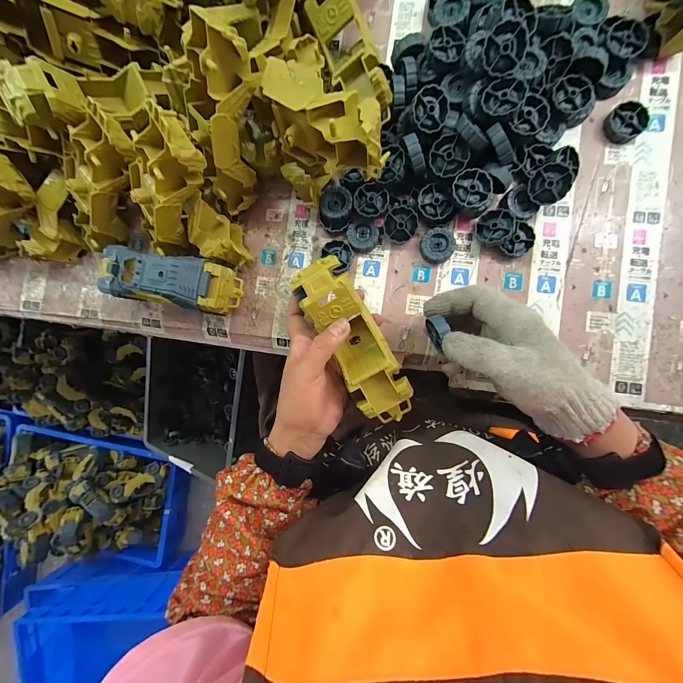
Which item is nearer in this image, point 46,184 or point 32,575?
point 46,184

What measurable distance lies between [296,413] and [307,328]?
0.305ft

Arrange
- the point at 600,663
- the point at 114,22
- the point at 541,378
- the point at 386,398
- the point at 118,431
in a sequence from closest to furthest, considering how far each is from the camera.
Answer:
the point at 600,663 < the point at 541,378 < the point at 386,398 < the point at 114,22 < the point at 118,431

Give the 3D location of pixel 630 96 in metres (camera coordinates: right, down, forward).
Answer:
(0.319, -0.271, 0.325)

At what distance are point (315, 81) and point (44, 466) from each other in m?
1.413

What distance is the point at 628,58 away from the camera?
0.308 metres

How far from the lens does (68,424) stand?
3.093 ft

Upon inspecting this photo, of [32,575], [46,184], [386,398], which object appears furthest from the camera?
[32,575]

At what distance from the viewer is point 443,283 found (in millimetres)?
346

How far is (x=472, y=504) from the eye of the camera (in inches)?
9.11

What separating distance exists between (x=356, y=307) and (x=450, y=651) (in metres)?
0.239

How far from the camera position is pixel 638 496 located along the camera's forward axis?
0.800ft

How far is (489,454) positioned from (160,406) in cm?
98.1

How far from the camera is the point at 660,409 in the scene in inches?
12.53

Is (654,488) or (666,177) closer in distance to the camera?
(654,488)

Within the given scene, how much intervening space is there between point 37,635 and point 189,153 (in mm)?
1584

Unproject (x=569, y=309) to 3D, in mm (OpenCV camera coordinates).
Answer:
(258, -36, 331)

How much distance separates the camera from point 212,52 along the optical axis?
241mm

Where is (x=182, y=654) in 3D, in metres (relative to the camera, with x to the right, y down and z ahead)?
(-0.118, 0.233, 0.219)

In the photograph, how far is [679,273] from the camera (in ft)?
1.046

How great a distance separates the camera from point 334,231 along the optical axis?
353 mm

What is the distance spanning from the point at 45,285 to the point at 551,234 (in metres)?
0.673

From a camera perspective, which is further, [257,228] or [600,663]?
[257,228]
